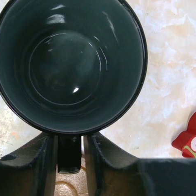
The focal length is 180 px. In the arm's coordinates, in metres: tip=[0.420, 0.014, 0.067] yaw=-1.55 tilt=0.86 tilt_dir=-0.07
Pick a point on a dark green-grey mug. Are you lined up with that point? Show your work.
Dark green-grey mug: at (68, 65)
Where the gripper would land if it went straight down: (71, 123)
Offset right in the picture ≈ -0.005 m
Offset up in the picture ≈ 0.045 m
Picture right, in the arm's axes = (cos(yaw), sin(yaw)) = (cos(-1.55), sin(-1.55)) = (0.021, -1.000)
Picture up, in the arm's axes = (-sin(yaw), cos(yaw)) = (1.000, 0.021)
Move = offset right × picture right + offset up × picture up = -0.005 × (0.021, -1.000) + 0.045 × (1.000, 0.021) = (0.045, 0.006) m
Goal = tip + move = (0.420, 0.014) + (0.045, 0.006) = (0.465, 0.020) m
Length of the move = √(0.045² + 0.006²) = 0.045 m
Lined up (within 0.02 m)? 0.045 ≥ 0.02, so no
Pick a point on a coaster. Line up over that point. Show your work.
Coaster: at (68, 186)
Where the gripper would land if it went straight down: (71, 123)
Offset right in the picture ≈ 0.001 m
Offset up in the picture ≈ -0.077 m
Picture right, in the arm's axes = (cos(yaw), sin(yaw)) = (cos(-1.55), sin(-1.55)) = (0.021, -1.000)
Picture up, in the arm's axes = (-sin(yaw), cos(yaw)) = (1.000, 0.021)
Move = offset right × picture right + offset up × picture up = 0.001 × (0.021, -1.000) + (-0.077) × (1.000, 0.021) = (-0.077, -0.003) m
Goal = tip + move = (0.420, 0.014) + (-0.077, -0.003) = (0.343, 0.011) m
Length of the move = √((-0.077)² + (-0.003)²) = 0.077 m
Lined up to begin with (within 0.02 m)? 0.077 ≥ 0.02, so no
